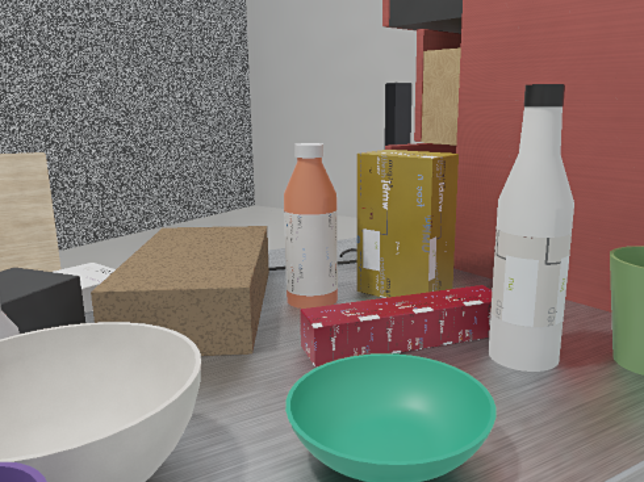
The camera is separated from the box at pixel (x=406, y=221) by 23.3 inches.
The distance from the camera to the bowl at pixel (x=70, y=407) is 15.1 inches.
As the crow flies, the bottle at pixel (x=310, y=231) to the box at pixel (x=406, y=221) is 4.1 inches.
Measured from the camera, the bottle at pixel (x=310, y=231) is 23.0 inches away.
